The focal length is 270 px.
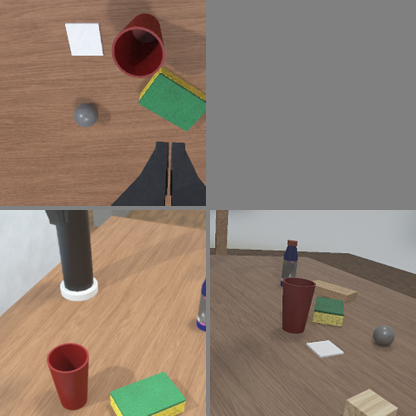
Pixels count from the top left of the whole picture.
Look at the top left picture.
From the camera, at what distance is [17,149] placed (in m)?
0.615

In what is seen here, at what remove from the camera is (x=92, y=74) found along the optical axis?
18.94 inches

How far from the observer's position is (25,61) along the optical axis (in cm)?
49.7

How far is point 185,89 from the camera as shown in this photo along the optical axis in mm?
422

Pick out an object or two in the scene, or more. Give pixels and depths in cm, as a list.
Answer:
- ball [86, 115]: 48.2 cm
- sponge [174, 99]: 43.3 cm
- tile [84, 39]: 44.8 cm
- cup [139, 47]: 41.1 cm
